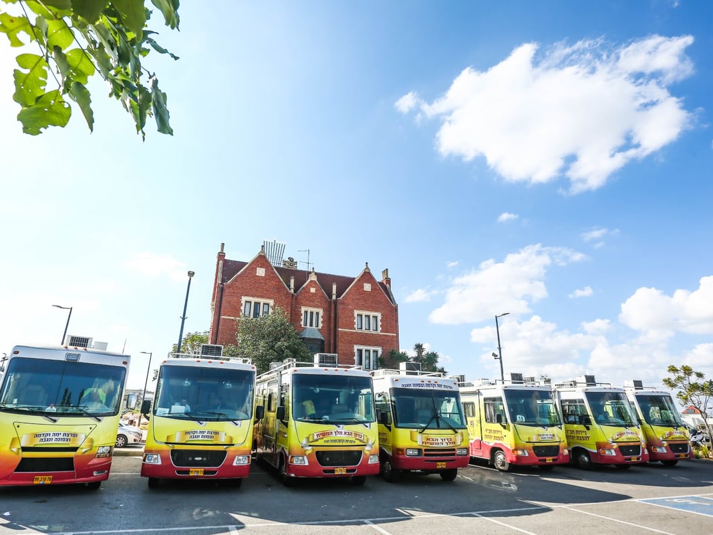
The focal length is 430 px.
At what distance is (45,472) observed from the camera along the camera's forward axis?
8.46 m

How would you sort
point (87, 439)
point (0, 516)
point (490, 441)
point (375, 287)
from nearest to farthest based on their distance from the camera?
point (0, 516) < point (87, 439) < point (490, 441) < point (375, 287)

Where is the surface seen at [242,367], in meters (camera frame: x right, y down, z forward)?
(-3.02, 2.64, 11.24)

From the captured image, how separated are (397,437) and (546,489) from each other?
166 inches

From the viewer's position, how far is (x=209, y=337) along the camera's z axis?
32399 mm

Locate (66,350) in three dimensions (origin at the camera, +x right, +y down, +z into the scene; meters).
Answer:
(-6.70, 1.91, 9.76)

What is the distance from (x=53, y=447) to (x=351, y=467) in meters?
6.59

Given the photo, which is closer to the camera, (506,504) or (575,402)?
(506,504)

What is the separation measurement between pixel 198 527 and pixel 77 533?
179 centimetres

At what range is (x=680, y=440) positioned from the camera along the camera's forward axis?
17.3 metres

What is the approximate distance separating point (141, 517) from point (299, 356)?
807 inches

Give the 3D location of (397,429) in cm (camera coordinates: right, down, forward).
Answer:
(117, 469, 1244)

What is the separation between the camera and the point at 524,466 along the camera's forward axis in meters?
16.3

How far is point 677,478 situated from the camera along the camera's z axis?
14415 millimetres

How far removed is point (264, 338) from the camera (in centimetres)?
2768

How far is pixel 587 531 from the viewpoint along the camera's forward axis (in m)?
7.76

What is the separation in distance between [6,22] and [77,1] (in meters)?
0.47

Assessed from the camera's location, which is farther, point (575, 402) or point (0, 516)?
point (575, 402)

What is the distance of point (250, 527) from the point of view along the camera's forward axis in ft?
24.0

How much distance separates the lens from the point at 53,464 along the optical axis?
8538mm

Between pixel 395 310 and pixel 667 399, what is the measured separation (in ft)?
72.7

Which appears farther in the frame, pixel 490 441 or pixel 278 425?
pixel 490 441

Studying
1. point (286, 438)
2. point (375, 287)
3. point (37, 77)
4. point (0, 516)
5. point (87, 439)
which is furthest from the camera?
point (375, 287)
